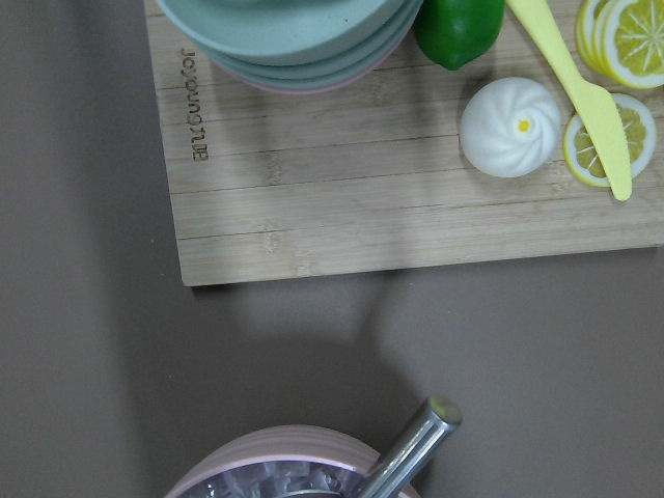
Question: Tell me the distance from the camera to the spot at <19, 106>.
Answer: about 32.8 cm

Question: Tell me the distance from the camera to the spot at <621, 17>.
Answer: about 28.5 cm

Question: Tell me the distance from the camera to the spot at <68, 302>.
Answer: about 34.9 cm

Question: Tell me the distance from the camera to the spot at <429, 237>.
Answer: about 32.4 cm

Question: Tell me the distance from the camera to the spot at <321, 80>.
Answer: about 23.2 cm

